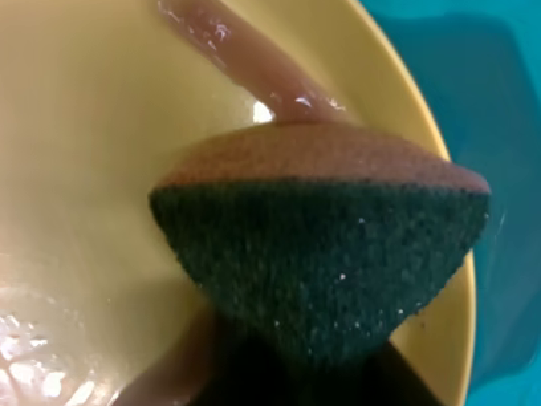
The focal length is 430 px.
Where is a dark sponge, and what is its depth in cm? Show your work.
Pixel: (318, 258)
Opposite edges: (316, 364), (319, 180)
Size in pixels = √((319 - 316)² + (364 - 180)²) = 184 px
Physical size ≈ 3.0 cm
Depth = focal length · physical size / size in pixels = 430 · 3.0 / 184 = 7.0 cm
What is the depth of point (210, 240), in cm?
6.8
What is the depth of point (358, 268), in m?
0.065
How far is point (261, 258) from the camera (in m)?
0.066
